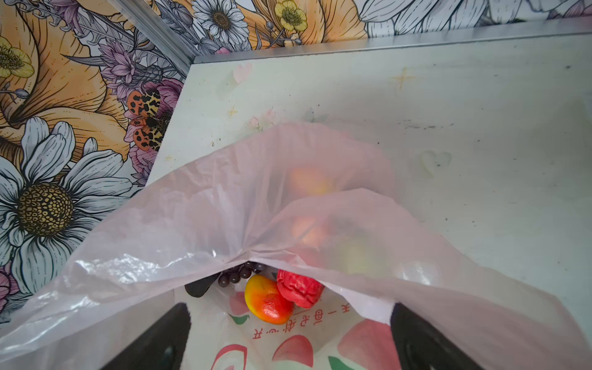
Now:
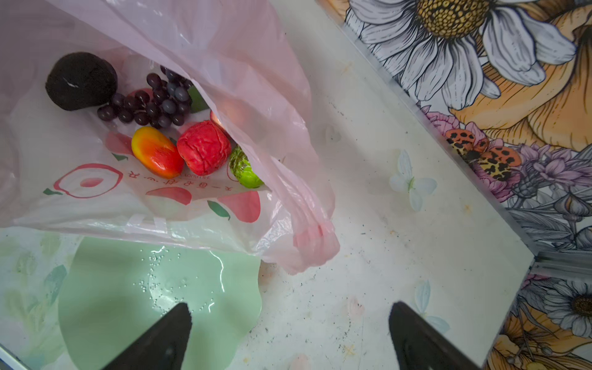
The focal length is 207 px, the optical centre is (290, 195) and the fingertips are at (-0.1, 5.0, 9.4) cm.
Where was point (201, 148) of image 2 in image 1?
[298, 283]
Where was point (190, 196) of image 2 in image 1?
[311, 349]
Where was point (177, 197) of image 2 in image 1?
[299, 355]
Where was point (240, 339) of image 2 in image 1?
out of view
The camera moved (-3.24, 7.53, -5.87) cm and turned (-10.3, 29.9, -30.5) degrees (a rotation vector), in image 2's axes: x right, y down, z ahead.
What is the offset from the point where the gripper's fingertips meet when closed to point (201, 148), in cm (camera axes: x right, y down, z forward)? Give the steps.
In image 1: (298, 283)
Lens distortion: small, but non-square pixels can throw off triangulation
Depth: about 28.4 cm
Right of the camera: about -12.1 cm
Down from the camera: about -6.1 cm
From the fingertips = (right, down, depth) - fingertips = (-12.1, -6.1, 28.4) - (-0.1, 5.0, 9.4) = (-12.0, -11.1, 19.0) cm
If I closed now, would that point be between the fingertips? no
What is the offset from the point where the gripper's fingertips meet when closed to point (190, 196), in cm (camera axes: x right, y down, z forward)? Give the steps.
In image 1: (311, 349)
Lens distortion: small, but non-square pixels can throw off triangulation
Depth: about 26.9 cm
Right of the camera = (x - centre x) * depth / focal length = (190 - 290) * 26.9 / 207 = -13.0 cm
Down from the camera = (y - centre y) * depth / focal length = (196 - 195) * 26.9 / 207 = 0.1 cm
From the fingertips = (right, down, depth) - fingertips = (-13.0, 0.1, 26.9) - (-0.1, 5.0, 9.4) = (-12.9, -4.9, 17.5) cm
If I closed now, would that point be between the fingertips? no
